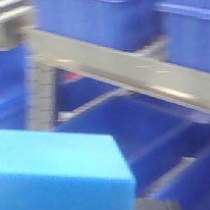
1. Depth comparison between the surface at (143, 70) and the surface at (18, 111): which is farther?
the surface at (18, 111)
2. I'd like the distance from the camera to the surface at (4, 112).
Maybe 6.1 ft.
3. When you look at this photo, can you tell me which of the two, the surface at (203, 108) or the surface at (18, 108), is positioned farther away from the camera that took it?
I'd go with the surface at (18, 108).
4. Estimate the distance between the camera and the surface at (155, 175).
I'd say 5.5 ft.
5. Looking at this photo, what's the depth of the surface at (36, 119)?
It's 5.9 ft away.
6. Roughly how far is the surface at (36, 119) from the surface at (203, 108) in the actual scene?
Approximately 2.5 ft.
